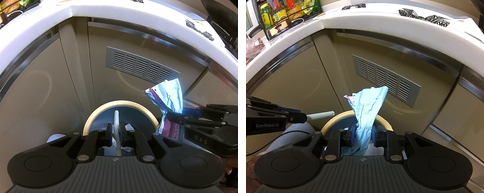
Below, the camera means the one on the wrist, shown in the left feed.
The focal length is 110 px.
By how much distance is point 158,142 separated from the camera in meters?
0.076

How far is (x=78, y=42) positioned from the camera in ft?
1.053

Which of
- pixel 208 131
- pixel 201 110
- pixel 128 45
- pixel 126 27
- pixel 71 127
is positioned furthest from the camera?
pixel 71 127

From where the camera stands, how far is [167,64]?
0.942ft

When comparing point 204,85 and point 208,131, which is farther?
point 204,85

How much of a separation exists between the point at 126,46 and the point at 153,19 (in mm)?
119

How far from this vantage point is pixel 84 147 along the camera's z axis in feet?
0.230

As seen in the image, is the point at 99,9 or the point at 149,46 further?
the point at 149,46

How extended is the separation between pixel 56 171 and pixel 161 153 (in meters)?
0.067

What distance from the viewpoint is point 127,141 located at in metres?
0.098

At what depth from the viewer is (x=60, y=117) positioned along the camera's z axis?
38.9cm

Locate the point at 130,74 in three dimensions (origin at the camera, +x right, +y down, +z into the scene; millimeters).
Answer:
(45, -86, 380)

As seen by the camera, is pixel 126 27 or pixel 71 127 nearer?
pixel 126 27

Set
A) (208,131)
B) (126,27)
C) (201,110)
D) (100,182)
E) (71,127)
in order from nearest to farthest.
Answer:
1. (100,182)
2. (208,131)
3. (201,110)
4. (126,27)
5. (71,127)

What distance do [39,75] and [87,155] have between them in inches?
10.12

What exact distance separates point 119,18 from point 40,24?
17.4cm

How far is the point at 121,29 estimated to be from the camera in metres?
0.246

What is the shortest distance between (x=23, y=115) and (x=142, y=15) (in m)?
0.357

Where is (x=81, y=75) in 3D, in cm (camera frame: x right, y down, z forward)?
(-15.7, -10.1, 45.4)

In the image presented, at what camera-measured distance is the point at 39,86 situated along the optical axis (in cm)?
23.6

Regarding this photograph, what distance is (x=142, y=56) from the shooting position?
11.73 inches

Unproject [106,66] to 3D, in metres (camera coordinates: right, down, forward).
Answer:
(-0.037, -0.117, 0.383)

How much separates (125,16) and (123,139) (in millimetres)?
239
